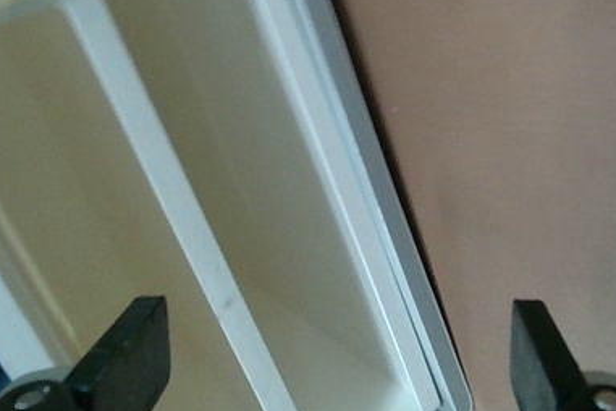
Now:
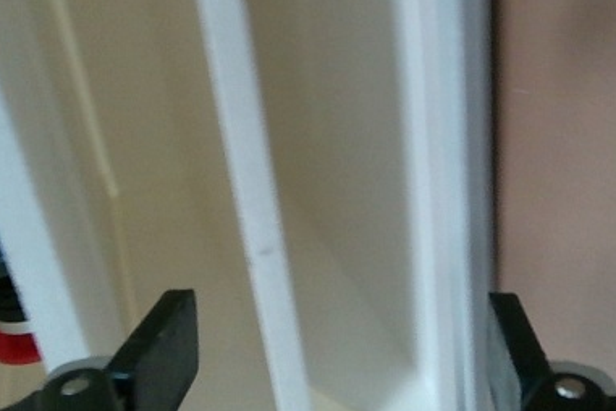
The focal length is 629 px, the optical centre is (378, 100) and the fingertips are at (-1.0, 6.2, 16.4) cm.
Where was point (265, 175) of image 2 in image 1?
[210, 238]
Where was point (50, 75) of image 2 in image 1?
[3, 212]
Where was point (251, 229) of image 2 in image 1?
[209, 289]
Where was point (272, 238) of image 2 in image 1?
[232, 291]
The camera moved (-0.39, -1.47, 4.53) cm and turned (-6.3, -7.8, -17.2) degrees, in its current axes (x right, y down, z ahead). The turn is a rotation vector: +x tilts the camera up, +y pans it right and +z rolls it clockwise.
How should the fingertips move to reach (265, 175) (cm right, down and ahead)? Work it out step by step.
Match in image 1: (210, 238)
Lens distortion: small
Corrected for the turn = (210, 238) rotated by (6.3, 7.8, 17.2) degrees = (278, 124)
Disparity in y = 124 − 175 = -51 px
Pixels from centre = 124 − 100 = 24 px
Depth = (focal length × move down − pixels from centre × move ahead) / disparity = (629 × (-1.47) − 24 × 4.53) / (-51) = (-924.63 − 108.72) / (-51) = -1033.35 / (-51) = 20.3 cm
Right of the camera = (x − centre x) × depth / focal length = (265 − 378) × 20.3 / 629 = -3.6 cm
Down from the camera = (y − centre y) × depth / focal length = (175 − 100) × 20.3 / 629 = 2.4 cm
Offset = (right, down, depth) − fingertips = (-3.6, 2.4, 20.3) − (-1.0, 6.2, 16.4) = (-2.6, -3.8, 3.9) cm
If I closed now, would that point be between the fingertips? no
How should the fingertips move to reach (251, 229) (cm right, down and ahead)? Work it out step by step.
Match in image 1: (209, 289)
Lens distortion: small
Corrected for the turn = (209, 289) rotated by (6.3, 7.8, 17.2) degrees = (264, 170)
Disparity in y = 170 − 229 = -59 px
Pixels from centre = 170 − 100 = 70 px
Depth = (focal length × move down − pixels from centre × move ahead) / disparity = (629 × (-1.47) − 70 × 4.53) / (-59) = (-924.63 − 317.1) / (-59) = -1241.73 / (-59) = 21.0 cm
Right of the camera = (x − centre x) × depth / focal length = (251 − 378) × 21.0 / 629 = -4.2 cm
Down from the camera = (y − centre y) × depth / focal length = (229 − 100) × 21.0 / 629 = 4.3 cm
Offset = (right, down, depth) − fingertips = (-4.2, 4.3, 21.0) − (-1.0, 6.2, 16.4) = (-3.2, -1.9, 4.6) cm
If I closed now, would that point be between the fingertips? no
